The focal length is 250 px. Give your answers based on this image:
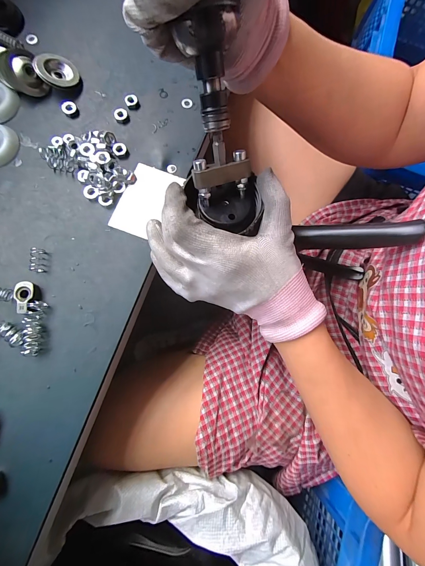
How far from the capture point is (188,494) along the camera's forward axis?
0.935 feet

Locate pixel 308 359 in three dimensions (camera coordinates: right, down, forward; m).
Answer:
(0.081, 0.065, 0.213)

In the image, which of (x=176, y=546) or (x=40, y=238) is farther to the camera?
(x=176, y=546)

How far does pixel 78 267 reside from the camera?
244mm

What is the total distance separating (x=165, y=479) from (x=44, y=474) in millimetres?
139

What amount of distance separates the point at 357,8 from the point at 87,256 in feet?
3.436

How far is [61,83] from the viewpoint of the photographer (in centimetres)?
26.5

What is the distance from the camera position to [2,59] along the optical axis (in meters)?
0.257

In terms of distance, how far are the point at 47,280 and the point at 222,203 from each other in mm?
179

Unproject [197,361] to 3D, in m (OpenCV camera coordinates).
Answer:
(-0.021, 0.109, 0.351)

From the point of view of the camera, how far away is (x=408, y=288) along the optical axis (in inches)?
7.43

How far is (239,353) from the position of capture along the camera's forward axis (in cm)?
33.8

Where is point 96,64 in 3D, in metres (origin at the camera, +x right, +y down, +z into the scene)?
(-0.131, -0.247, 0.286)

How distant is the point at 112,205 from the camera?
0.255 meters

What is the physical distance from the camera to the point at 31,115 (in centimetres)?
27.2

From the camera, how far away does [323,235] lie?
21.7cm

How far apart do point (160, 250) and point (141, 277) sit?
0.049 meters

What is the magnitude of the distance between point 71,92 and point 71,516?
44.8 cm

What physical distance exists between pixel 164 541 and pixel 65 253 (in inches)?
14.15

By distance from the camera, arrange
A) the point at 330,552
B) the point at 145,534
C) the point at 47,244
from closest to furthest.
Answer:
the point at 47,244, the point at 145,534, the point at 330,552

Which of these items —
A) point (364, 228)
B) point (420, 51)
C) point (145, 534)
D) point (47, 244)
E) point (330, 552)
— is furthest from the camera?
point (420, 51)

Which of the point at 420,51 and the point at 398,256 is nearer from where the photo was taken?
the point at 398,256

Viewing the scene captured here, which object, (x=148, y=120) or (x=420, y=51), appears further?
(x=420, y=51)
